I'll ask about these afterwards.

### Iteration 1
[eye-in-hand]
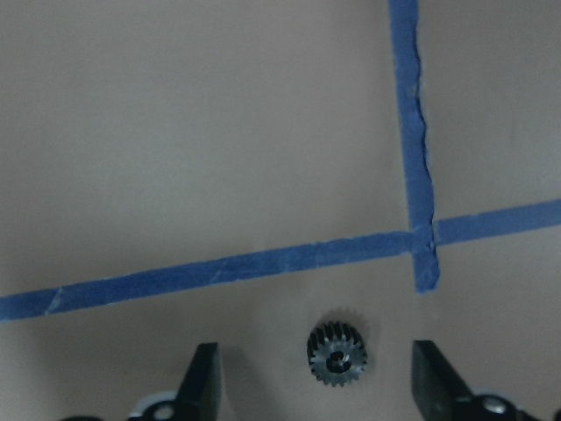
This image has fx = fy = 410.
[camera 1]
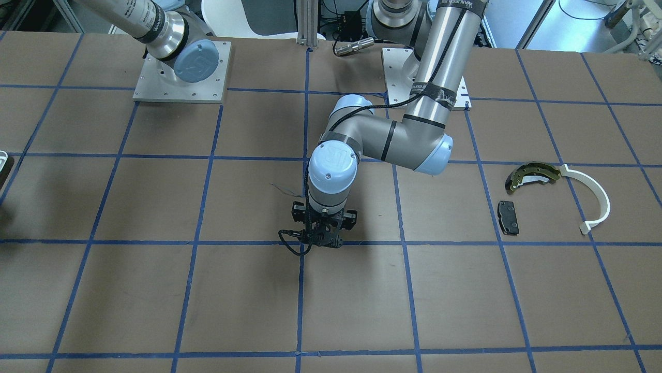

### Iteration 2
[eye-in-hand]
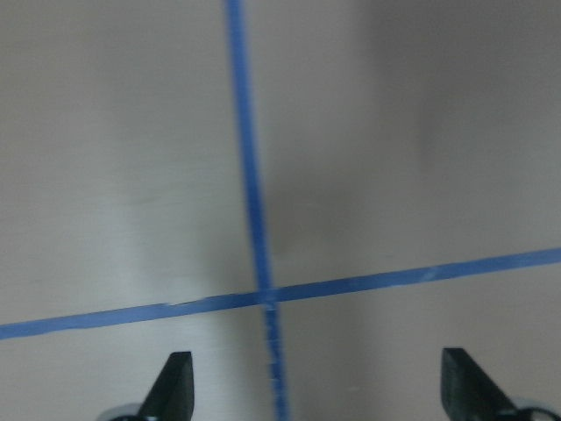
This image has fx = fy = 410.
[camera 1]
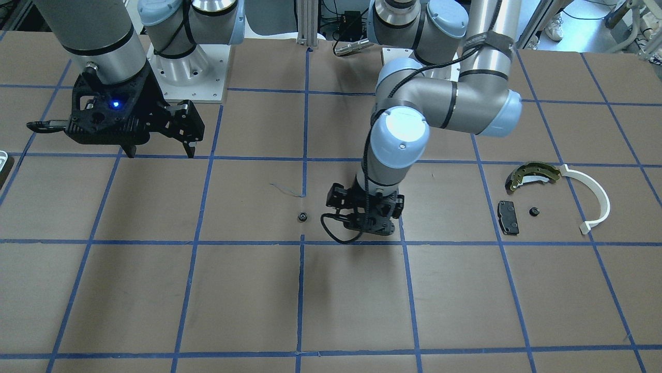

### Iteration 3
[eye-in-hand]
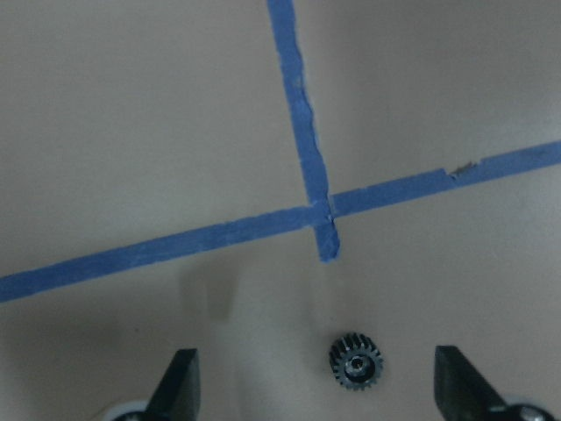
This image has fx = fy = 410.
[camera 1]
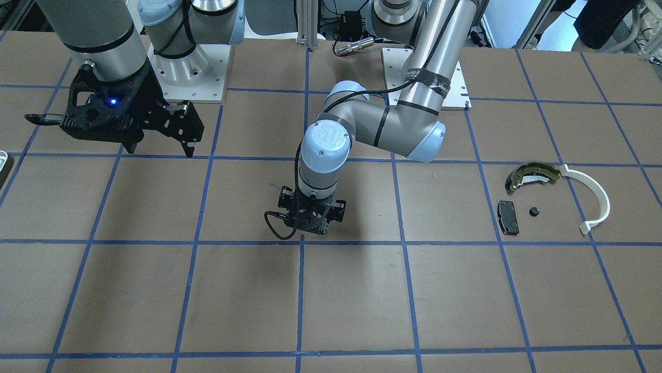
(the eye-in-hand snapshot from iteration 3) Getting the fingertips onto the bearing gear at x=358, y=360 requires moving 2.0 cm right, 0.9 cm down and 1.5 cm forward.
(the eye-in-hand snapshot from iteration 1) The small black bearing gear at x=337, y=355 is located 1.0 cm from the end effector's fingertips.
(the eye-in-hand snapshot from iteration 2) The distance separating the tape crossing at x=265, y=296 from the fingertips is 9.9 cm.
